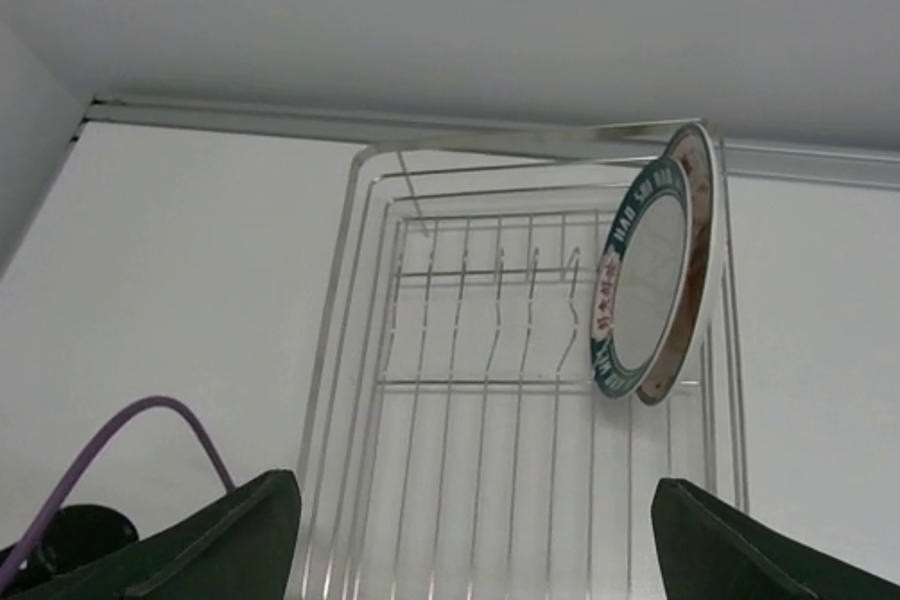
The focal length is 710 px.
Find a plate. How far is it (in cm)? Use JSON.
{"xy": [642, 265], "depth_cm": 54.7}
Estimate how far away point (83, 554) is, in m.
0.40
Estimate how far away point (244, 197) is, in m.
0.76
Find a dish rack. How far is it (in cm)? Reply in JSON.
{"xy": [479, 484], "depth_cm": 59.0}
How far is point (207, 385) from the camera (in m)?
0.68
